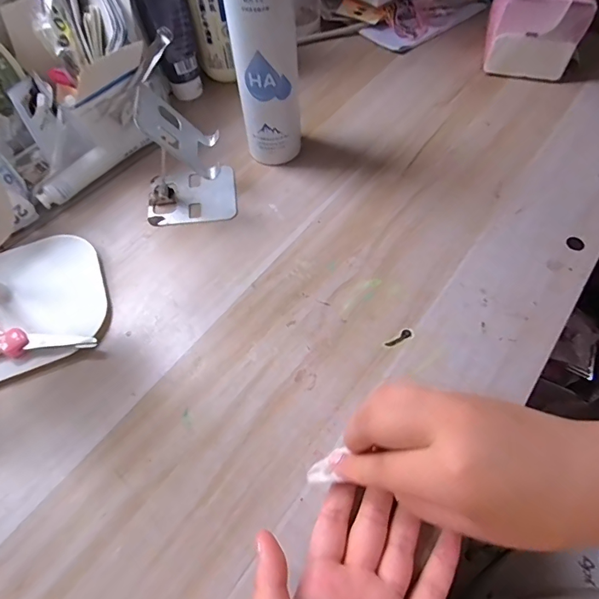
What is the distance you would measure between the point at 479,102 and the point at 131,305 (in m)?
0.453

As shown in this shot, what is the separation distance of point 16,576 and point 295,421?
20.3cm

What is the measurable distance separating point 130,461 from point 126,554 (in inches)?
2.31

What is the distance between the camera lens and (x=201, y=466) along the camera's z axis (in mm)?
298

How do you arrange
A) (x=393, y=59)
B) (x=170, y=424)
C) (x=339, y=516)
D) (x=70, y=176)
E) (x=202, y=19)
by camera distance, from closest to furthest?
(x=339, y=516)
(x=170, y=424)
(x=70, y=176)
(x=202, y=19)
(x=393, y=59)

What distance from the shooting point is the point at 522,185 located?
42.5cm

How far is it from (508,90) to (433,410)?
45.4cm

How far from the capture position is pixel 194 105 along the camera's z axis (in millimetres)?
516

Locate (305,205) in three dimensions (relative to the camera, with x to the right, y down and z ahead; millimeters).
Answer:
(6, -96, 422)

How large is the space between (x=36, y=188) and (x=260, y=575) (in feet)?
1.317

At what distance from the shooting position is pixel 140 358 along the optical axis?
342 millimetres

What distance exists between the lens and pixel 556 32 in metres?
0.472

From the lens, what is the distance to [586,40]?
556 mm

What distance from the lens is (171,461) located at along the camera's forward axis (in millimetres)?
301

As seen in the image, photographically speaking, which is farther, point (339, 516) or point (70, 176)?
point (70, 176)

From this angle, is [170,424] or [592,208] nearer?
[170,424]

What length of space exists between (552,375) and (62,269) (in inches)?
32.45

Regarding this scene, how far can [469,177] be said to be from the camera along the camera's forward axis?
17.29 inches

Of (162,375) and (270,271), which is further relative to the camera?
(270,271)

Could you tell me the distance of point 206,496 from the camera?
0.288m

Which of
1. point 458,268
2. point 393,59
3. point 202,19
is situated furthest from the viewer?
point 393,59

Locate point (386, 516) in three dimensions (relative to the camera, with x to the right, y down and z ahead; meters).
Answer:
(0.054, 0.136, 0.259)

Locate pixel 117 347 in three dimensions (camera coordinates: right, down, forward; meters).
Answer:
(-0.153, 0.040, 0.347)
